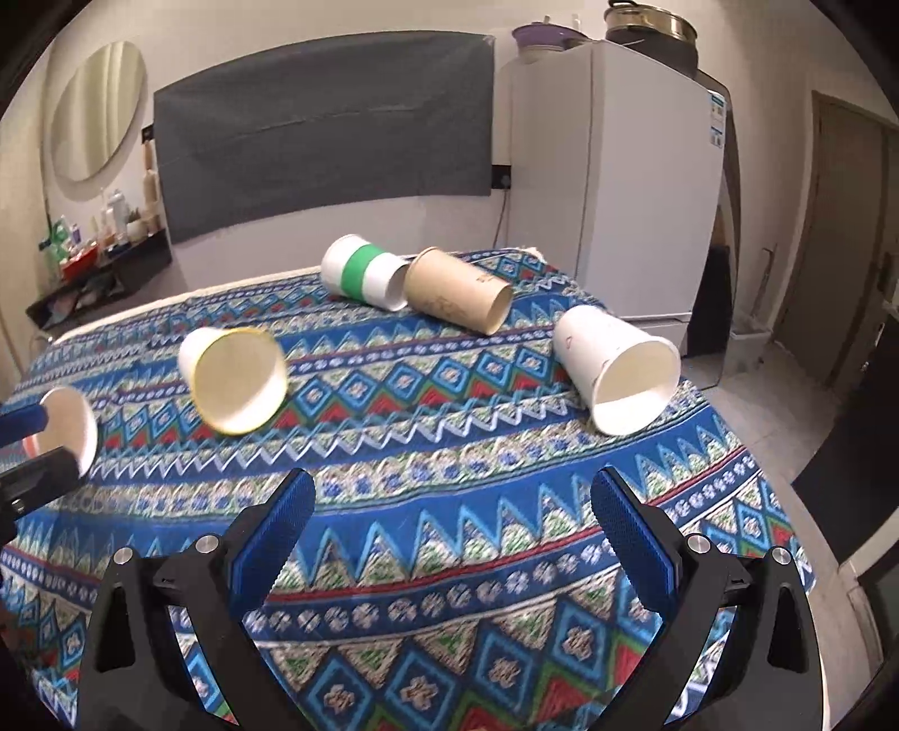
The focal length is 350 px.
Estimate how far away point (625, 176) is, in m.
0.609
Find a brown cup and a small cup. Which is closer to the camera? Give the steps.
Brown cup: at (448, 288), depth ≈ 30.4 cm
Small cup: at (235, 371), depth ≈ 20.7 cm
Depths: 20.7 < 30.4
Answer: small cup
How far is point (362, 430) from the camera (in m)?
0.225
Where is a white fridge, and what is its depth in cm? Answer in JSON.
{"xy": [616, 140], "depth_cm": 55.6}
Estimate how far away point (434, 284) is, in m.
0.308
